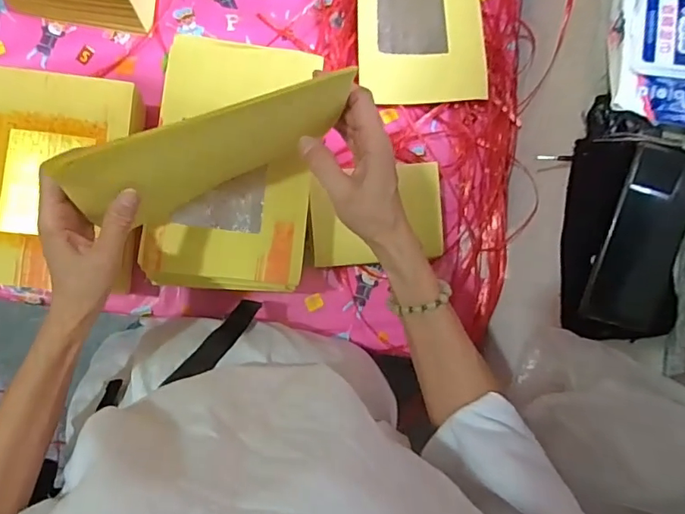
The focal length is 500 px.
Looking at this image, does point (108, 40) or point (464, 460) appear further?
point (108, 40)

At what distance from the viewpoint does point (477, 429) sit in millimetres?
380

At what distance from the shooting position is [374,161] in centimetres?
39.6

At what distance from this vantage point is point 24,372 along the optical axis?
0.347 meters

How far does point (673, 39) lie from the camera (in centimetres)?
54.4

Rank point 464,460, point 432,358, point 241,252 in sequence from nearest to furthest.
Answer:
point 464,460 → point 432,358 → point 241,252

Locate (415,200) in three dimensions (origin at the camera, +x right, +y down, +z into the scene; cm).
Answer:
(8.2, -6.8, 61.4)

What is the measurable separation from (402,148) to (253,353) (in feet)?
1.084

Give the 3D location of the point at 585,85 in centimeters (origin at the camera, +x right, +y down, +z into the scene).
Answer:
(25.1, -18.3, 57.6)

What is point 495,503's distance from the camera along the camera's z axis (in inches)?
14.45

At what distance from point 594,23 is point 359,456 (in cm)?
52.9

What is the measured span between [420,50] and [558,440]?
1.503 feet

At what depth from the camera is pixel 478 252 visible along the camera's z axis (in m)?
0.655

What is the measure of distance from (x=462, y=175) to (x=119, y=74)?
449mm

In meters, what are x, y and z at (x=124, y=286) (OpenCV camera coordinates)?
(-0.268, 0.036, 0.577)

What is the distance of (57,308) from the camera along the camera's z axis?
353mm

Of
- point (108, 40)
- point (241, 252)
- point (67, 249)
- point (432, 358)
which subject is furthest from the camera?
point (108, 40)

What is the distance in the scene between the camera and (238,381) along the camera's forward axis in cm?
39.8

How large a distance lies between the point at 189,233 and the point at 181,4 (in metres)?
0.331

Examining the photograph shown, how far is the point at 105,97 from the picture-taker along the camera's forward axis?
48.7 centimetres

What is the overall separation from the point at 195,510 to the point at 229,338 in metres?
0.245

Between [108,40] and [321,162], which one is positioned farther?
[108,40]

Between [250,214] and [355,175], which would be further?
[250,214]
